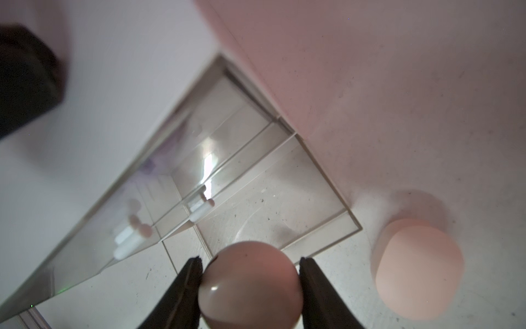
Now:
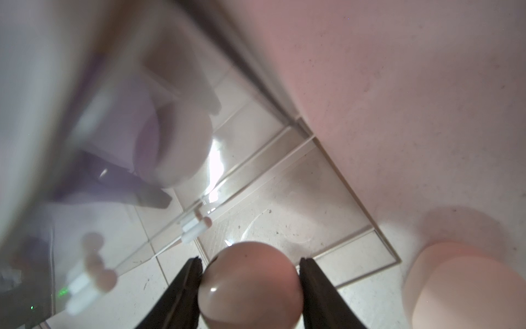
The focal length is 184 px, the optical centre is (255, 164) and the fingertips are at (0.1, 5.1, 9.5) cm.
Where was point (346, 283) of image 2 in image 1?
[321, 251]
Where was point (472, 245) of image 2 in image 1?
[422, 220]
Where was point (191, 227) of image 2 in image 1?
[198, 207]
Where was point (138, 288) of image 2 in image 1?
[140, 278]
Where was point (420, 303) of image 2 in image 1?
[381, 267]
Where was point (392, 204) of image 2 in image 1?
[362, 191]
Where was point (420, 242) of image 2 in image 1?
[384, 220]
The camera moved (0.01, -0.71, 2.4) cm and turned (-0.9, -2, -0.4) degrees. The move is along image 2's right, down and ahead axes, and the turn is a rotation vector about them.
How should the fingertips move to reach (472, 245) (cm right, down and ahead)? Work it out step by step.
Match in image 1: (422, 220)
Lens distortion: small
With the camera's turn undone = (422, 220) rotated by (0.9, 2, 0.4) degrees = (433, 220)
Shift in x = 433 - 472 = -39 px
Pixels from centre = 433 - 255 = 178 px
Depth = (focal length * move right - pixels from centre * move ahead) / shift = (184 * 0.01 - 178 * 2.4) / (-39) = (1.84 - 427.2) / (-39) = -425.36 / (-39) = 10.9 cm
Right of the camera ~ 12.9 cm
Down from the camera ~ 4.5 cm
From the fingertips = (right, down, depth) - fingertips = (12.9, 4.5, 10.9) - (0.1, 5.1, 9.5) = (12.8, -0.6, 1.4) cm
Between the fingers? no
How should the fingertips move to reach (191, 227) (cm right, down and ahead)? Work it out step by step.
Match in image 1: (198, 207)
Lens distortion: small
With the camera's turn undone = (198, 207) rotated by (0.9, 2, 0.4) degrees = (205, 203)
Shift in y = 203 - 227 = -24 px
Pixels from centre = 203 - 164 = 39 px
Depth = (focal length * move down - pixels from centre * move ahead) / shift = (184 * (-0.71) - 39 * 2.4) / (-24) = (-130.64 - 93.6) / (-24) = -224.24 / (-24) = 9.3 cm
Right of the camera ~ -3.3 cm
Down from the camera ~ 3.0 cm
From the fingertips = (right, down, depth) - fingertips = (-3.3, 3.0, 9.3) - (0.1, 5.1, 9.5) = (-3.4, -2.1, -0.2) cm
Between the fingers? no
